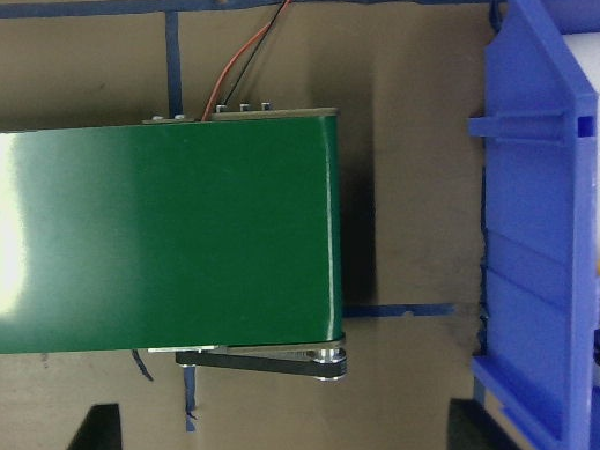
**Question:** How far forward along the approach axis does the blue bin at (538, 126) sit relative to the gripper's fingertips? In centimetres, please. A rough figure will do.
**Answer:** 16 centimetres

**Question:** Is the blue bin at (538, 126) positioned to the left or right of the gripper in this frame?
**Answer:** right

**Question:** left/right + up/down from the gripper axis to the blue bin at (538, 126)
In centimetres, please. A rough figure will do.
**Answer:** right 16 centimetres, up 9 centimetres

